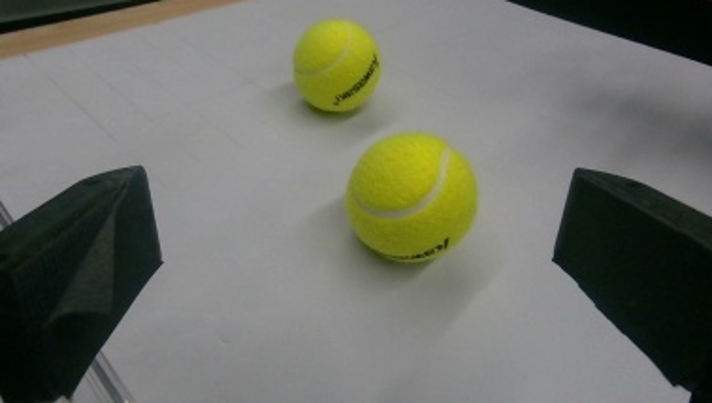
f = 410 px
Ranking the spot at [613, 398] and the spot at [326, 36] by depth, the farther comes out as the spot at [326, 36].
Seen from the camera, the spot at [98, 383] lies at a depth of 16.2 cm.
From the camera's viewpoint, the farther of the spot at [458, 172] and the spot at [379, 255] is the spot at [379, 255].
